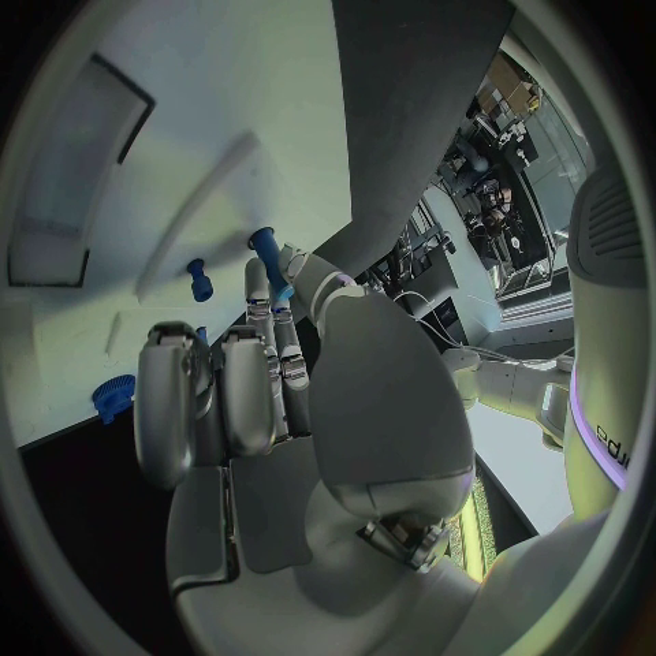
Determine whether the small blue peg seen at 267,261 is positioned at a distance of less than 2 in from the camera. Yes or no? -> No
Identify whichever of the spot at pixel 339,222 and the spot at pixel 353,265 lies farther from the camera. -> The spot at pixel 353,265
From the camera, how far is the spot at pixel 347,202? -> 7.0 in
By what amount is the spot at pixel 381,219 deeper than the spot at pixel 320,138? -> 7.7 in
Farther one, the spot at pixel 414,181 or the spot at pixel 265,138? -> The spot at pixel 414,181
